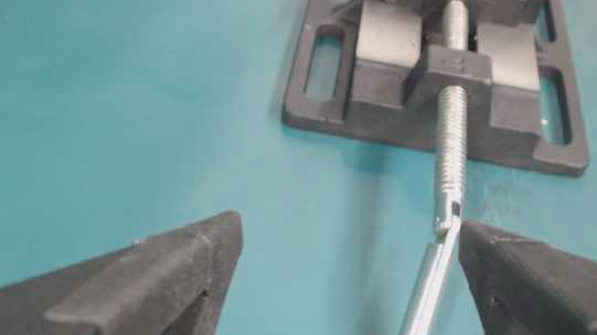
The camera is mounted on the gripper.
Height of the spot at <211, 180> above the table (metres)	0.000
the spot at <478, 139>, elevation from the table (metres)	0.016
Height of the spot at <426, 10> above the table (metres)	0.033
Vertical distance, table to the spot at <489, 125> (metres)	0.026
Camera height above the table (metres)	0.258
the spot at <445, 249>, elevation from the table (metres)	0.040
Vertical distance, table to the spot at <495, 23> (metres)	0.030
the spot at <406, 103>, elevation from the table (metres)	0.030
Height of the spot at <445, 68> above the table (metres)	0.053
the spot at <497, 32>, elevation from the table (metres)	0.029
